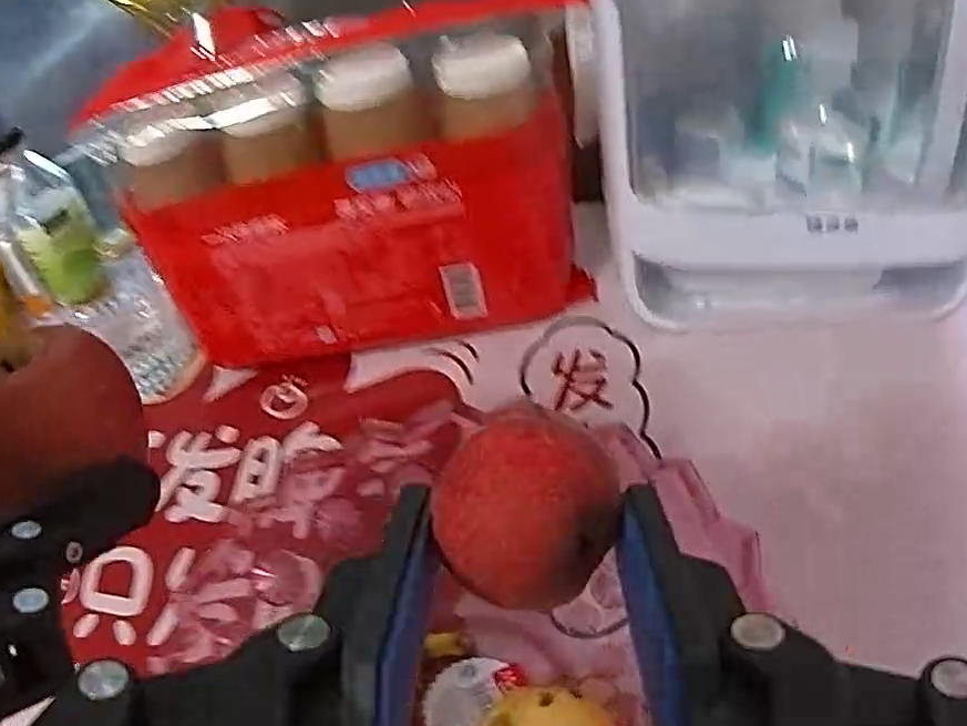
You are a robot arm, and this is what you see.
the small red fruit located at column 526, row 497 how wide
(A) 1.2in (B) 0.6in
(A)
For this image, determine the depth of the small red fruit located at column 526, row 497.
(A) 4.0in (B) 1.1in (C) 2.1in (D) 0.6in
(A)
